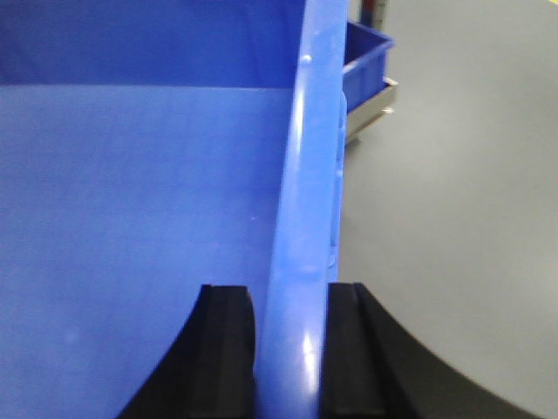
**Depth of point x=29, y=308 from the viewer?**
Its depth is about 0.315 m.

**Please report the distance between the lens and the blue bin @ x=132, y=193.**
It's about 0.309 m away.

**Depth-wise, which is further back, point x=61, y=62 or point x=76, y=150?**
Point x=61, y=62 is the more distant one.

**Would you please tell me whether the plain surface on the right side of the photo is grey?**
Yes, it is grey.

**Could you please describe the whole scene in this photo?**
A large, smooth blue object with a raised upright edge fills the left and middle of the view, very close to the camera. Two dark gripper fingers reach in from the bottom, on either side of that edge. A plain grey surface is on the right, and another blue object with a pale edge below it is blurry in the background.

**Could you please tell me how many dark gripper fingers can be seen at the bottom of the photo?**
There are two dark gripper fingers.

